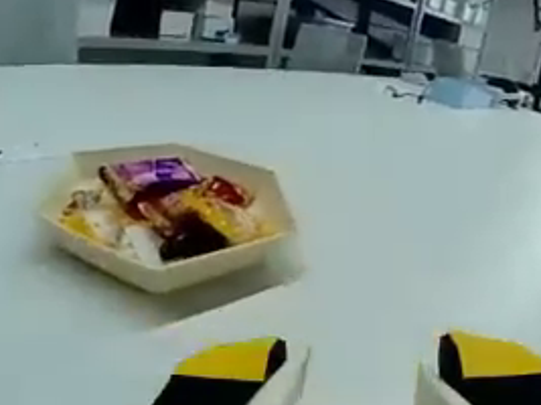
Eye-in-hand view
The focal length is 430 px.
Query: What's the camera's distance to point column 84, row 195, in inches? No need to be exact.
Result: The z-distance from the camera to point column 84, row 195 is 13 inches.
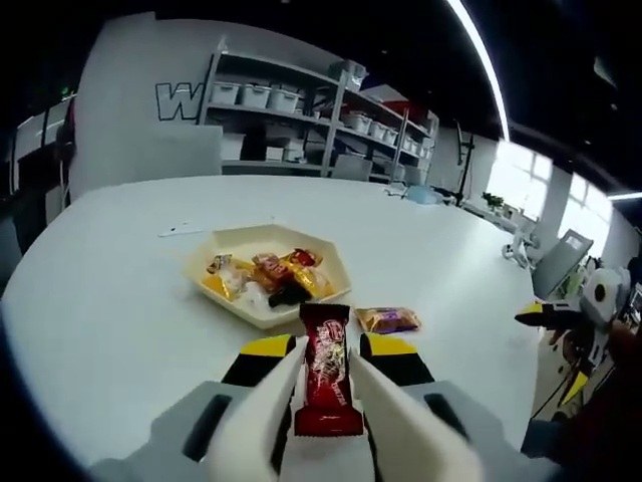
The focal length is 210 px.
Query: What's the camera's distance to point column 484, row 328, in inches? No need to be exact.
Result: The z-distance from the camera to point column 484, row 328 is 9 inches.
